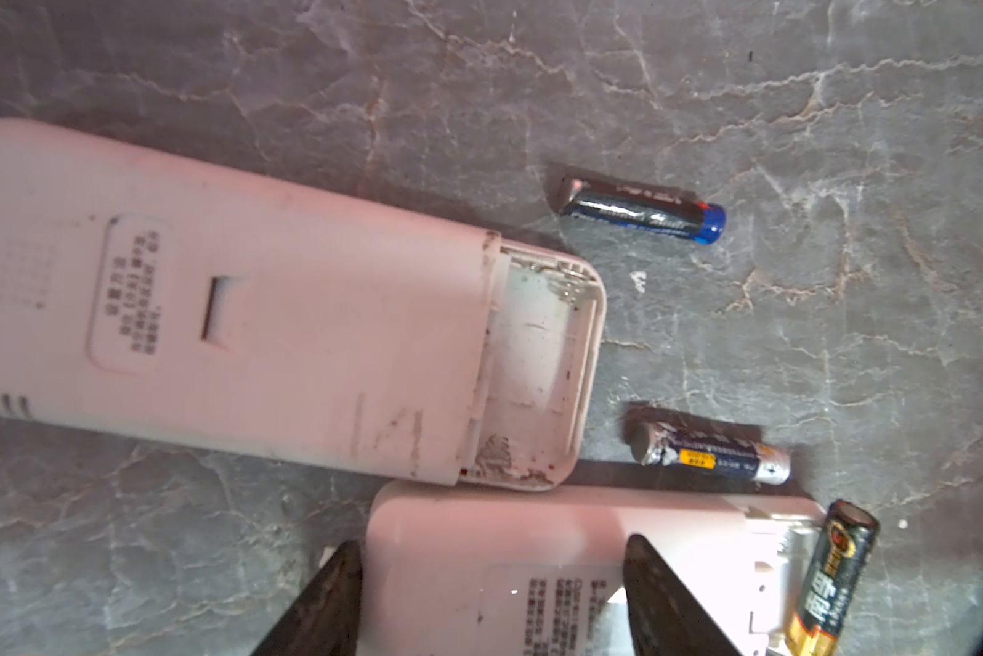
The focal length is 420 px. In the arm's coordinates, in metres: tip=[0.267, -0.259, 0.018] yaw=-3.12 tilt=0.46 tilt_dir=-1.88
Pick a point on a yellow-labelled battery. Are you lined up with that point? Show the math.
Yellow-labelled battery: at (812, 644)
Spot straight below the gripper: (489, 565)
Gap right in the picture ~ 0.086 m
Gap up in the picture ~ -0.028 m
Picture right, in the arm's axes = (cos(yaw), sin(yaw)) = (cos(-3.12), sin(-3.12)) = (-1.000, -0.022)
Picture up, in the arm's axes = (-sin(yaw), cos(yaw)) = (0.022, -1.000)
Move = gap right * picture right + gap up * picture up = 0.086 * (-1.000, -0.022) + (-0.028) * (0.022, -1.000) = (-0.087, 0.026) m
Target = tip + move = (0.267, -0.259) + (-0.087, 0.026) = (0.180, -0.233) m
Distance to move = sqrt((-0.087)**2 + 0.026**2) = 0.091 m
Lined up (within 0.02 m)? 0.091 >= 0.02, so no
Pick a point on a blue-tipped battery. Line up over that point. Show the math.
Blue-tipped battery: at (627, 205)
Spot straight below the gripper: (489, 565)
Gap right in the picture ~ 0.036 m
Gap up in the picture ~ 0.078 m
Picture right, in the arm's axes = (cos(yaw), sin(yaw)) = (cos(-3.12), sin(-3.12)) = (-1.000, -0.022)
Picture up, in the arm's axes = (-sin(yaw), cos(yaw)) = (0.022, -1.000)
Move = gap right * picture right + gap up * picture up = 0.036 * (-1.000, -0.022) + 0.078 * (0.022, -1.000) = (-0.034, -0.079) m
Target = tip + move = (0.267, -0.259) + (-0.034, -0.079) = (0.233, -0.338) m
Distance to move = sqrt((-0.034)**2 + (-0.079)**2) = 0.086 m
Lined up already (within 0.02 m)? 0.086 >= 0.02, so no
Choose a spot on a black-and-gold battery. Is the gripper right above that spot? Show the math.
Black-and-gold battery: at (849, 534)
Spot straight below the gripper: (489, 565)
Gap right in the picture ~ 0.092 m
Gap up in the picture ~ 0.001 m
Picture right, in the arm's axes = (cos(yaw), sin(yaw)) = (cos(-3.12), sin(-3.12)) = (-1.000, -0.022)
Picture up, in the arm's axes = (-sin(yaw), cos(yaw)) = (0.022, -1.000)
Move = gap right * picture right + gap up * picture up = 0.092 * (-1.000, -0.022) + 0.001 * (0.022, -1.000) = (-0.092, -0.003) m
Target = tip + move = (0.267, -0.259) + (-0.092, -0.003) = (0.175, -0.262) m
Distance to move = sqrt((-0.092)**2 + (-0.003)**2) = 0.092 m
Lined up (within 0.02 m)? 0.092 >= 0.02, so no
